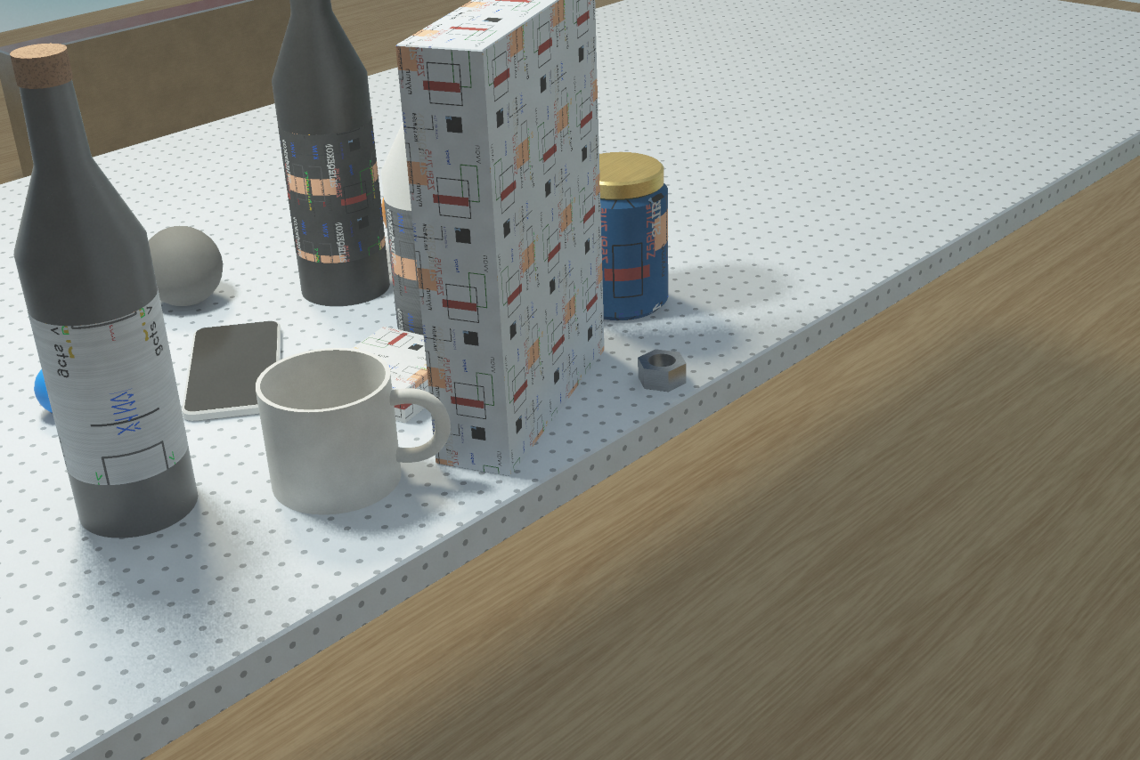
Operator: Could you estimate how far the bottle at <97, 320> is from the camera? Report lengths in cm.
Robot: 80.8 cm
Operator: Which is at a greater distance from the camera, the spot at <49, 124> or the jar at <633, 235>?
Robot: The jar at <633, 235>
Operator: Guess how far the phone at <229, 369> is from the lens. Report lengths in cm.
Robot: 105.7 cm
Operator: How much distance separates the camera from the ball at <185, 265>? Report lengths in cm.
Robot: 113.8 cm
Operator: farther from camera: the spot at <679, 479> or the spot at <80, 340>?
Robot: The spot at <679, 479>
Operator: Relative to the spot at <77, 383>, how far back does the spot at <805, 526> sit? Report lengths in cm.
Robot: 142.5 cm
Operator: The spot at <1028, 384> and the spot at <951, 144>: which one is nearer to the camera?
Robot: The spot at <951, 144>
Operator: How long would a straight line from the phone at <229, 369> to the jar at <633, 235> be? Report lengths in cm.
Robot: 32.7 cm
